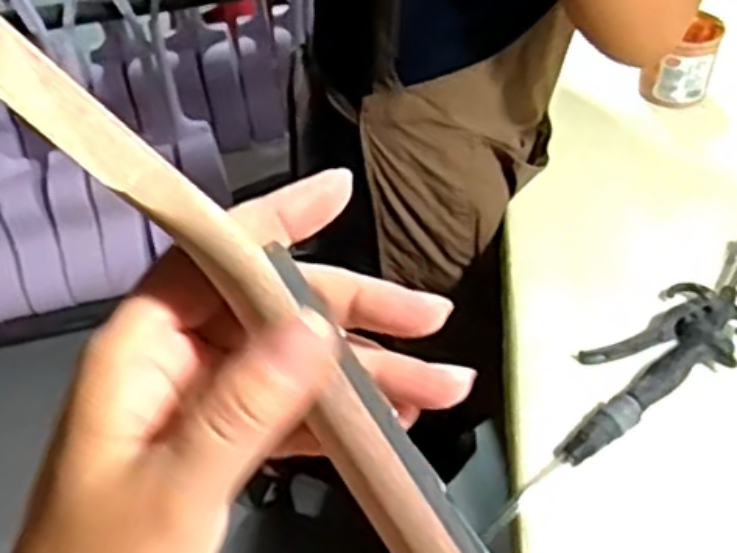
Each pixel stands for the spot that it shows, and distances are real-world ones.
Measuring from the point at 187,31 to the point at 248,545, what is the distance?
1002 mm

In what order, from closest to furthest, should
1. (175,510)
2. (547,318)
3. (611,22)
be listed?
(175,510), (611,22), (547,318)

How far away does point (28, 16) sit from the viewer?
148.7cm

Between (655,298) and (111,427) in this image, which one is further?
(655,298)

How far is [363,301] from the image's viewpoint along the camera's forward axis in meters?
0.248

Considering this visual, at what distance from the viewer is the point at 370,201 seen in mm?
1027

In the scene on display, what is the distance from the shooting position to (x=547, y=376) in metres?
0.803

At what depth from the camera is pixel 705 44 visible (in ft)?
3.483

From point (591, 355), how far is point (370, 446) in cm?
62.0

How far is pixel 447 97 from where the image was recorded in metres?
0.909

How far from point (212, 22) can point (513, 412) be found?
1303 millimetres

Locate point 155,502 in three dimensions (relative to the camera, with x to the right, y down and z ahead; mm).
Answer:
(-49, 52, 212)

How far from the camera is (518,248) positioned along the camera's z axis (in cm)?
93.5

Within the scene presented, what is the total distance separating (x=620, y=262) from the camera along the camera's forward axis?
92.4cm

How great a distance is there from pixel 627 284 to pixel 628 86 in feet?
1.123

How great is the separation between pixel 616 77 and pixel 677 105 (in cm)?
8.9

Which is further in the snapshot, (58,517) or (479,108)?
(479,108)

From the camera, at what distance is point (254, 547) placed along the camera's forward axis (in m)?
1.447

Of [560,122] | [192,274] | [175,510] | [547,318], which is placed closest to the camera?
[175,510]

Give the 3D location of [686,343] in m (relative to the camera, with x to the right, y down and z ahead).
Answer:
(0.271, 0.057, 0.807)

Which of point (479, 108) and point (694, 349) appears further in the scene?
point (479, 108)

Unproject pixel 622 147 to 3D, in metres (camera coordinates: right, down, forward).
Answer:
(0.288, -0.147, 1.072)

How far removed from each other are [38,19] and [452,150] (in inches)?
34.36
